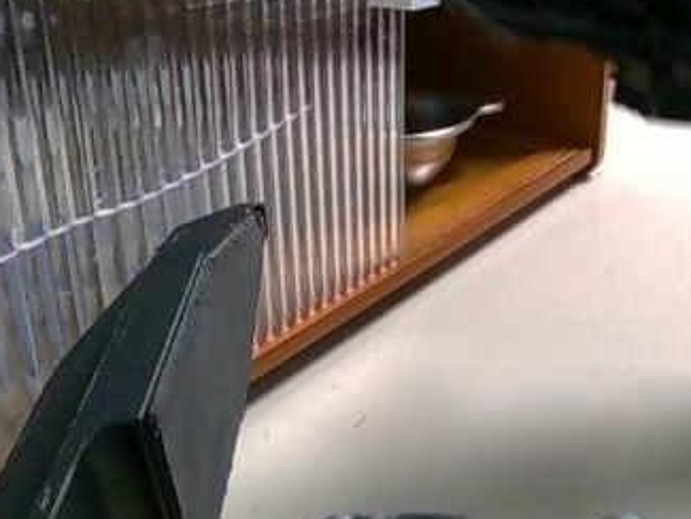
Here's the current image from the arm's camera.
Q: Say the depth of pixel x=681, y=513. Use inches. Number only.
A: 10.2
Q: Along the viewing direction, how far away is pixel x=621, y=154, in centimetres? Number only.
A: 56.1
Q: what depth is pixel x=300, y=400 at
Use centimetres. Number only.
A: 32.0
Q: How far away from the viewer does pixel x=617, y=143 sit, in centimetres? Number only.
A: 58.1
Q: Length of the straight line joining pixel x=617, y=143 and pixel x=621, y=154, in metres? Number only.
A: 0.022
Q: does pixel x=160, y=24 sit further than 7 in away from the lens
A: yes
